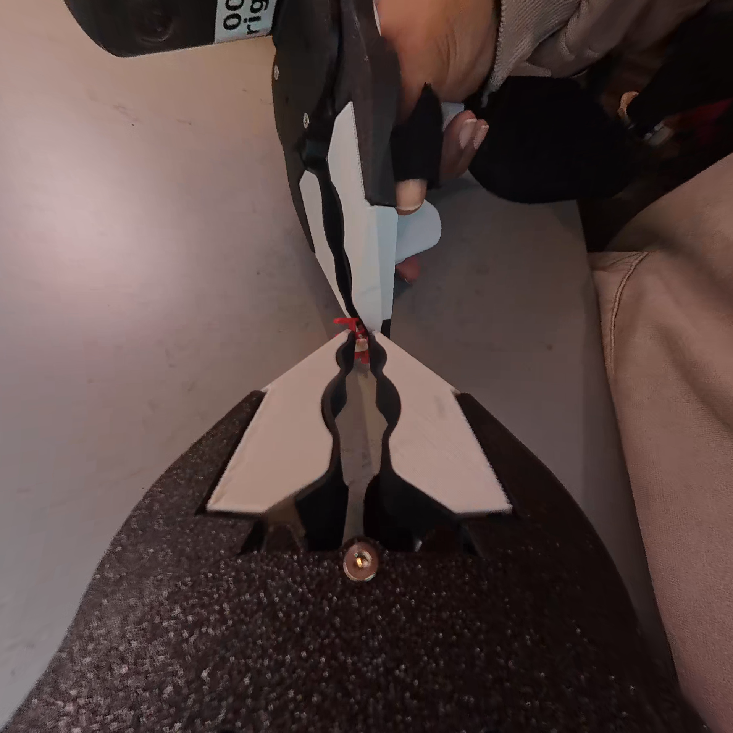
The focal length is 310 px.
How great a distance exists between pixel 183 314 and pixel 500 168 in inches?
9.89

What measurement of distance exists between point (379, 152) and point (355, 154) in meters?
0.01

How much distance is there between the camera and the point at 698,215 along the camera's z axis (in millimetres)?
182

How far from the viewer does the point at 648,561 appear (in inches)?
6.37

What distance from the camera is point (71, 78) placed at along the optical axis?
0.659 feet

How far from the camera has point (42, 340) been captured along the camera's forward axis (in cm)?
15.0

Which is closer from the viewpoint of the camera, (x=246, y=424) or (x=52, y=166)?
(x=246, y=424)

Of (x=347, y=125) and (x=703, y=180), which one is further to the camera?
(x=703, y=180)

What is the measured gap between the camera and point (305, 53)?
13.5 centimetres

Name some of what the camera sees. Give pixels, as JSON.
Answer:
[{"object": "red connector", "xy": [344, 322]}]

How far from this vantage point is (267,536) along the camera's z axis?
6.0 centimetres

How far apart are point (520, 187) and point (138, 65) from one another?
0.957 feet

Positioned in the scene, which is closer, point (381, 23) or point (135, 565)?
point (135, 565)

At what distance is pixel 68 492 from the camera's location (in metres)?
0.13

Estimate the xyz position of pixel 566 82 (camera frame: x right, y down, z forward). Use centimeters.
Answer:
(18.8, -26.7, 28.9)

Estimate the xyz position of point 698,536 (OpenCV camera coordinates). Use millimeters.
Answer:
(158, 81, 147)

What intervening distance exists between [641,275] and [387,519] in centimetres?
23.2

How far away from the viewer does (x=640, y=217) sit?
9.19 inches
